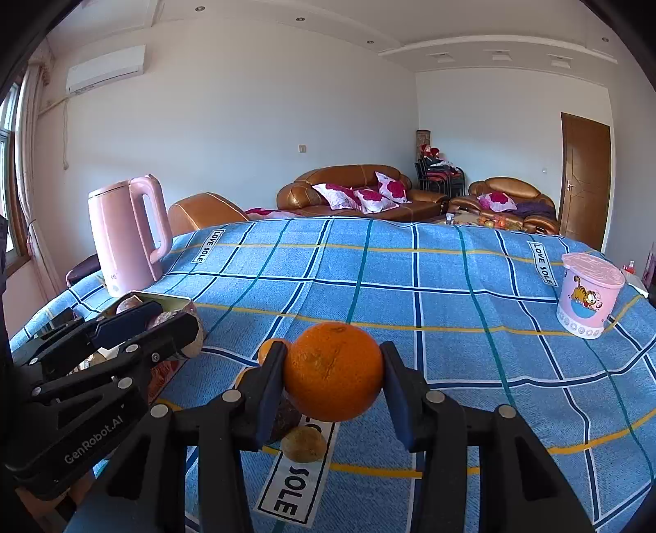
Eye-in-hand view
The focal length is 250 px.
Does point (211, 176) appear closer to the camera than point (396, 75) in this picture? True or false?
true

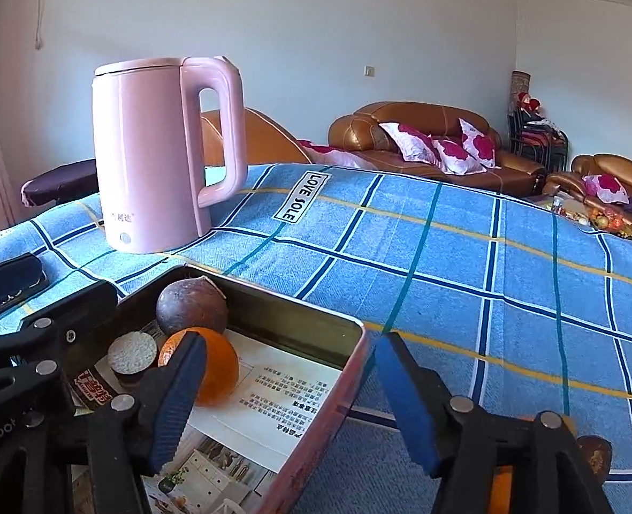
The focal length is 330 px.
Does point (197, 326) appear closer to the camera than point (557, 174) in this picture? True or false?
true

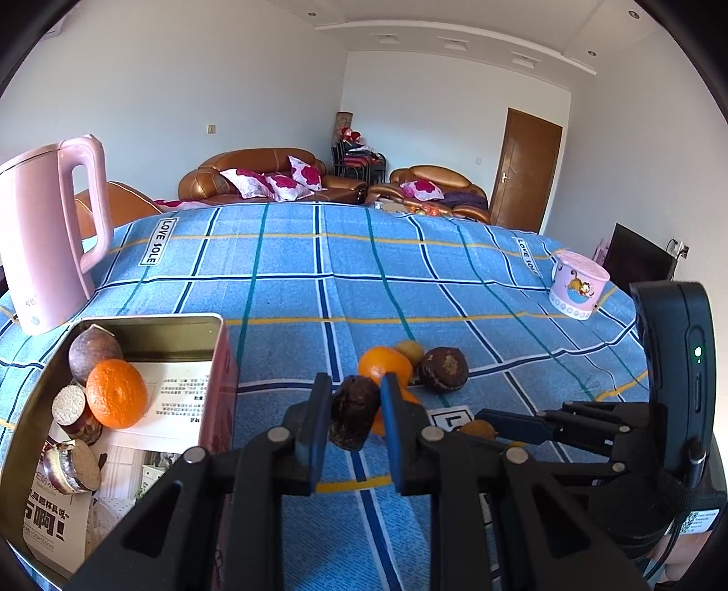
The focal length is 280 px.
Does point (238, 246) appear closer to the camera than point (367, 461) in this picture? True or false?
false

